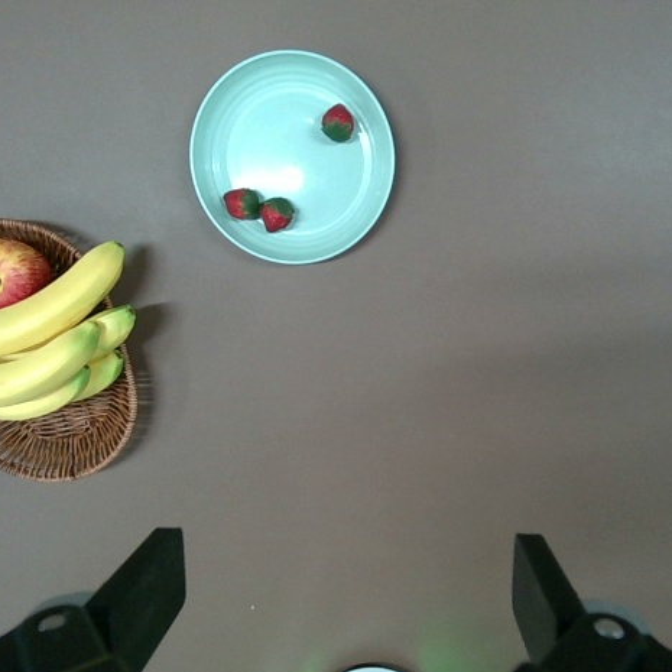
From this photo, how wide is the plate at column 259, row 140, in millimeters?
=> 198 millimeters
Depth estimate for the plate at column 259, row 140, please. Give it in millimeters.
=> 554 millimeters
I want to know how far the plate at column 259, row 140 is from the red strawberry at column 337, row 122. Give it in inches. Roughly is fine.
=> 3 inches
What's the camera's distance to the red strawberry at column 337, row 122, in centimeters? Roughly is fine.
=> 53 centimeters
